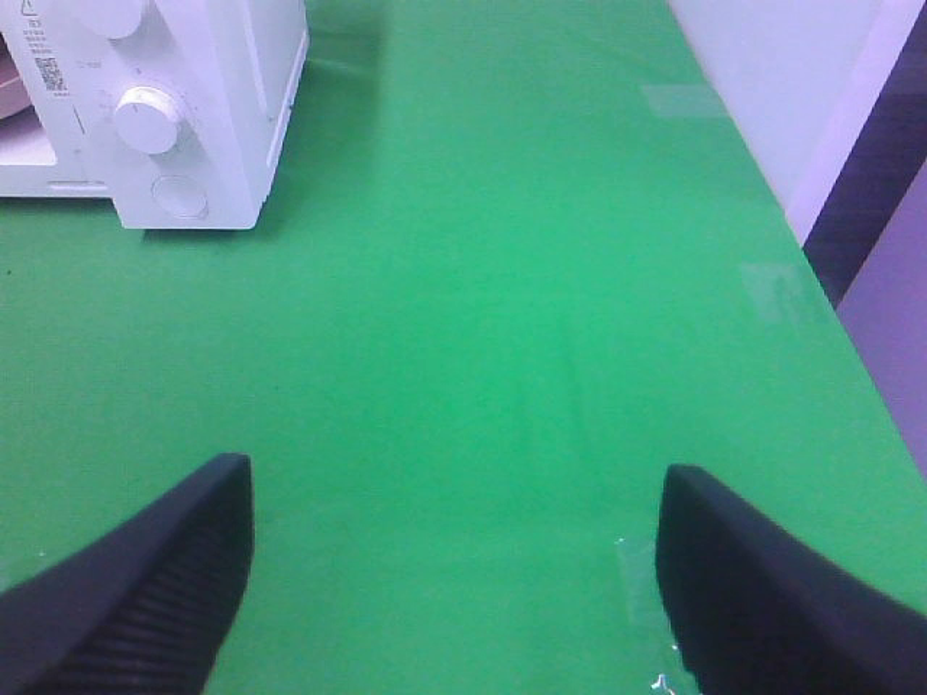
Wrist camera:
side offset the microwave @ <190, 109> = Left 15.7 cm
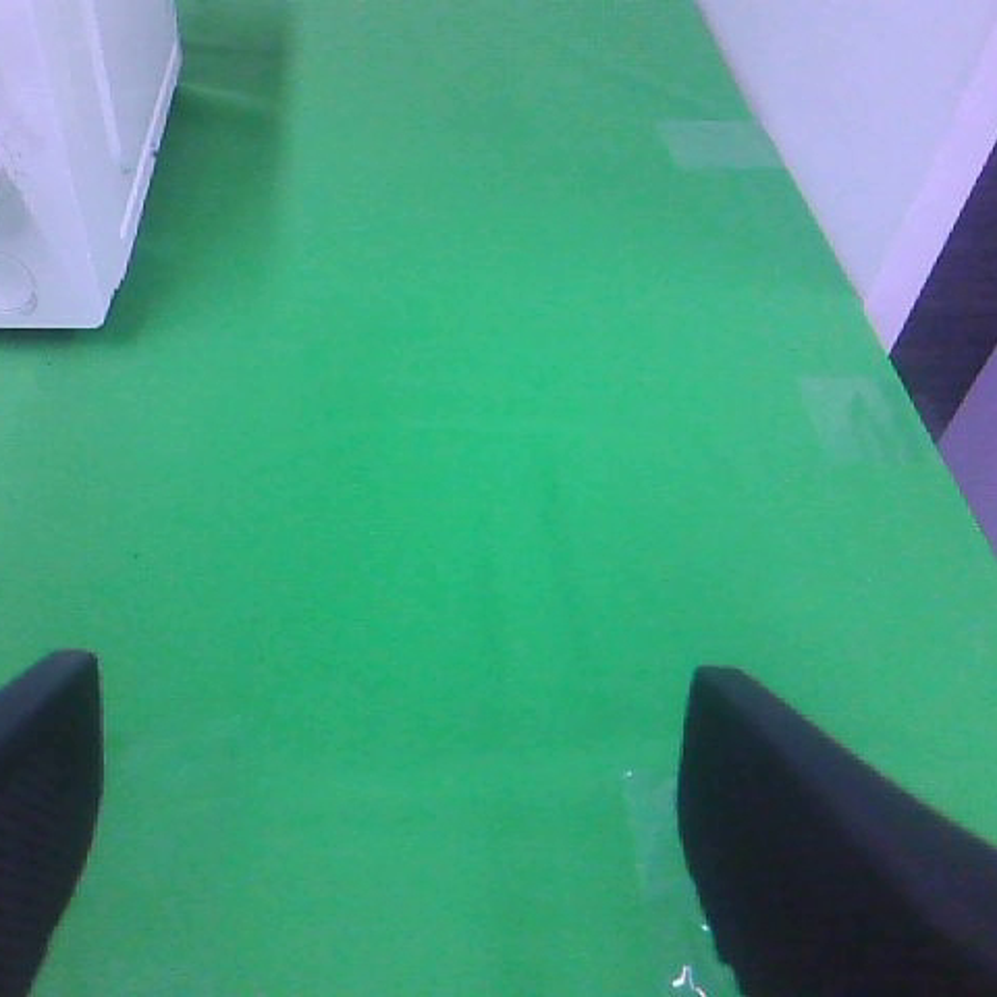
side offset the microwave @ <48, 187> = Left 14.6 cm
